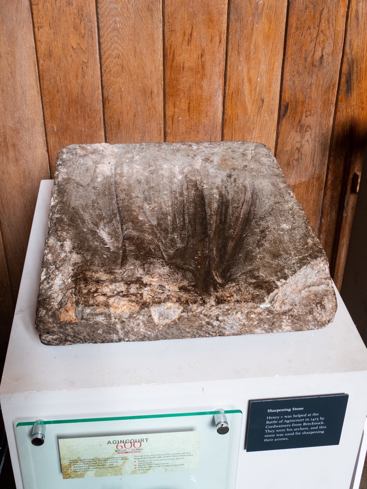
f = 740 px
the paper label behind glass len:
205 millimeters
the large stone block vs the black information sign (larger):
the large stone block
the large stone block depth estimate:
1192 millimeters
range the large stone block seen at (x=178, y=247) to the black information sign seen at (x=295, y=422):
327 millimeters
